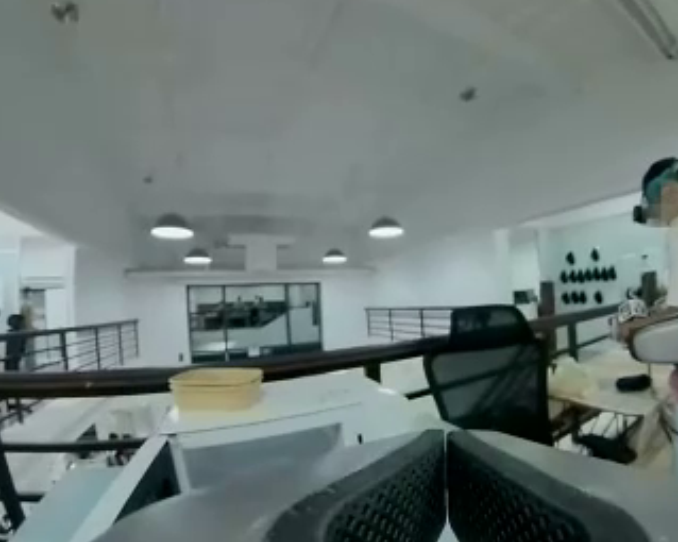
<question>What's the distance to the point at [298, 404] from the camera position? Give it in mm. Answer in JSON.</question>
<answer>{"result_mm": 615}</answer>
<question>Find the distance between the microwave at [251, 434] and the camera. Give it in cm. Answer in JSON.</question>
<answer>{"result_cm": 53.9}</answer>
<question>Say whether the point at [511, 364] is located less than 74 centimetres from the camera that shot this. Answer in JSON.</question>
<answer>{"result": false}</answer>
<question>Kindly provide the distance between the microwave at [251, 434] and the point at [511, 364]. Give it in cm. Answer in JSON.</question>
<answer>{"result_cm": 103.4}</answer>
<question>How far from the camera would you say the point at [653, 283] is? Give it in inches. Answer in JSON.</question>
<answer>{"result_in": 91.1}</answer>
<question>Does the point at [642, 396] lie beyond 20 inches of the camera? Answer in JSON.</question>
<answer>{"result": true}</answer>
